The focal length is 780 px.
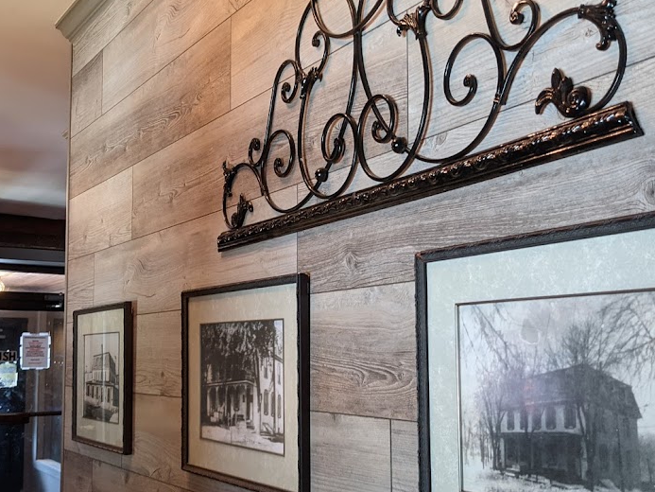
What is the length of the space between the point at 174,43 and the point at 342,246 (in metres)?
1.03

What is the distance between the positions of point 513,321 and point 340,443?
48 cm

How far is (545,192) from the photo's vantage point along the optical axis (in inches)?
39.9

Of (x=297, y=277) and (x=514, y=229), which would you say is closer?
(x=514, y=229)

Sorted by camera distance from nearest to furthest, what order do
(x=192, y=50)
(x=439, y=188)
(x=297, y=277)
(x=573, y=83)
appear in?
(x=573, y=83), (x=439, y=188), (x=297, y=277), (x=192, y=50)

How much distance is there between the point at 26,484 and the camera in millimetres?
6792

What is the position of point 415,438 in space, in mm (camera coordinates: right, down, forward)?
(137, 300, 1196)

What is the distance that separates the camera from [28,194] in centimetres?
578

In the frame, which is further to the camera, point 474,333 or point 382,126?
point 382,126

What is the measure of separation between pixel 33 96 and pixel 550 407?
10.9 ft

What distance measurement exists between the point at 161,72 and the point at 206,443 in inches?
41.4

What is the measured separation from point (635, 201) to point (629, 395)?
0.22 m

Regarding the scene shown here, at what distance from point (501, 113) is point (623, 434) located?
470 millimetres

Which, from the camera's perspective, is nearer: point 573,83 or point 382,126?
point 573,83

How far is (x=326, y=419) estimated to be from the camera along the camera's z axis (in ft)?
4.65

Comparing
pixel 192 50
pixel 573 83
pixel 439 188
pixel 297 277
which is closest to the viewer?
pixel 573 83

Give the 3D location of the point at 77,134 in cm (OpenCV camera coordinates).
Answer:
(-90, -40, 285)

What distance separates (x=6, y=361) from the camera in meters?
6.69

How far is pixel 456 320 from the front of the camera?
112 cm

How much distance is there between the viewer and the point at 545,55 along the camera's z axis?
1028mm

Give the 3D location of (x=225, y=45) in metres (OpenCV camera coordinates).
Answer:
(-0.24, -0.48, 1.89)

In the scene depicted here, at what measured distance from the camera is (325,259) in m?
1.46

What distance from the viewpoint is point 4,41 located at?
10.0ft
